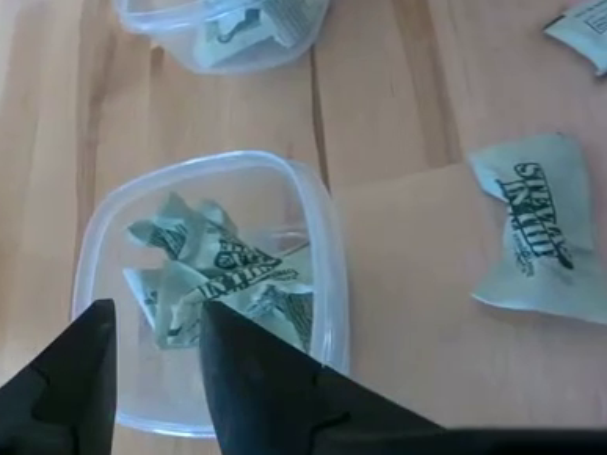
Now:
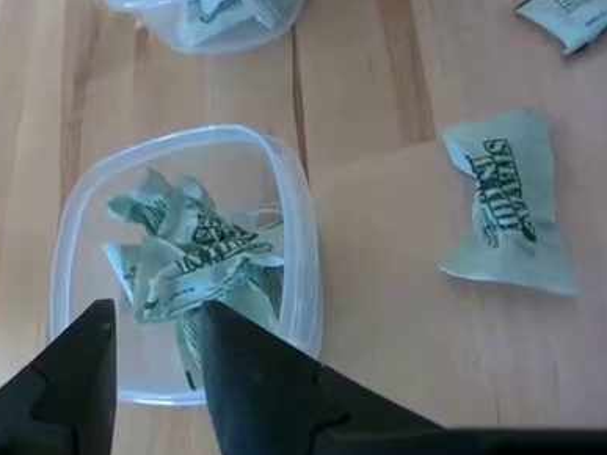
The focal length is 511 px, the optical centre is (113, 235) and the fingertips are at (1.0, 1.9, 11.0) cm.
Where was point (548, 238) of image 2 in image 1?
[585, 266]
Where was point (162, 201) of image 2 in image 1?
[183, 226]
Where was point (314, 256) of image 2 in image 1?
[342, 284]
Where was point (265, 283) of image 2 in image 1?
[290, 310]
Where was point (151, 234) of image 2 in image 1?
[172, 259]
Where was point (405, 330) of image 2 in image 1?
[437, 360]
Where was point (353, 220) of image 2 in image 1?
[381, 246]
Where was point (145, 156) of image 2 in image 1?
[165, 180]
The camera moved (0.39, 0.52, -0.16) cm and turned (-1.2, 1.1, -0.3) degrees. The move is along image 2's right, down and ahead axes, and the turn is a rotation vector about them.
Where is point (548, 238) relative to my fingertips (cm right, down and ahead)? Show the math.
Match in image 1: (585, 266)
Lens distortion: small
With the camera's turn undone = (585, 266) rotated by (1.2, -1.1, 0.3) degrees = (567, 257)
Shift in x = 567 - 548 = 19 px
Pixels from centre = 567 - 113 = 454 px
Depth = (focal length · move right - pixels from centre · move ahead) / shift = (511 · 0.39 - 454 · (-0.16)) / 19 = (199.29 - (-72.64)) / 19 = 271.93 / 19 = 14.3 cm
Right of the camera ≈ 12.4 cm
Down from the camera ≈ 0.1 cm
Offset = (right, down, depth) - fingertips = (12.4, 0.1, 14.3) - (1.0, 1.9, 11.0) = (11.4, -1.8, 3.3) cm
Between the fingers? no
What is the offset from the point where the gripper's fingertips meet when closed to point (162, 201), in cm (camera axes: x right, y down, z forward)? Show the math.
Match in image 1: (183, 226)
Lens distortion: small
With the camera's turn undone = (183, 226) rotated by (1.2, -1.1, 0.3) degrees = (173, 216)
Shift in y = 216 - 201 = 15 px
Pixels from centre = 216 - 235 = -19 px
Depth = (focal length · move down - pixels from centre · move ahead) / shift = (511 · 0.52 - (-19) · (-0.16)) / 15 = (265.72 - 3.04) / 15 = 262.68 / 15 = 17.5 cm
Right of the camera = (x - centre x) · depth / focal length = (162 - 113) · 17.5 / 511 = 1.7 cm
Down from the camera = (y - centre y) · depth / focal length = (201 - 235) · 17.5 / 511 = -1.2 cm
Offset = (right, down, depth) - fingertips = (1.7, -1.2, 17.5) - (1.0, 1.9, 11.0) = (0.7, -3.1, 6.5) cm
Between the fingers? no
